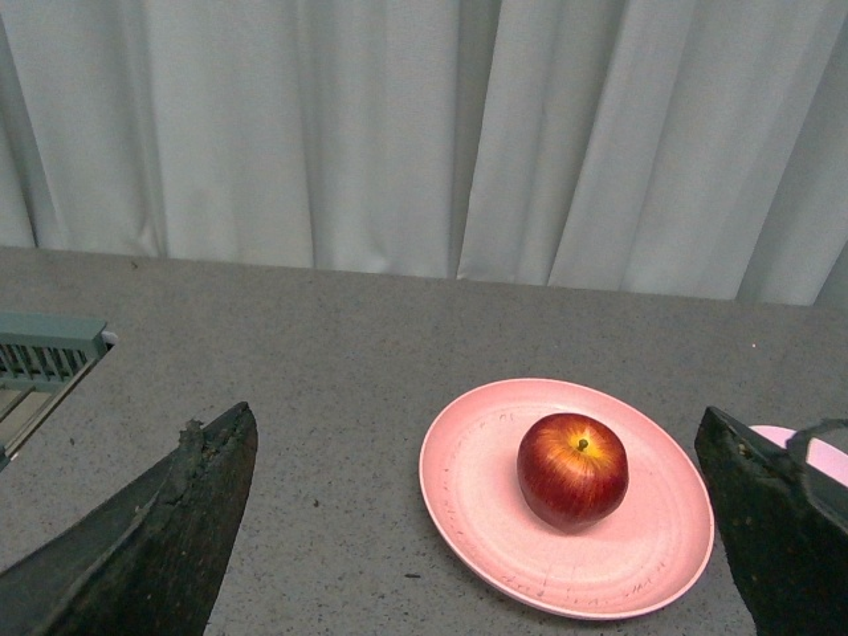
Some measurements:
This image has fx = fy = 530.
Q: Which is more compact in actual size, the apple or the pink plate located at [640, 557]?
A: The apple.
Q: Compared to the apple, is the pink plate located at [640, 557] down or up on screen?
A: Down.
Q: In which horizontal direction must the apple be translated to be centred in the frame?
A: Left.
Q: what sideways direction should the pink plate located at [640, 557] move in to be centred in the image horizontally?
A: Left.
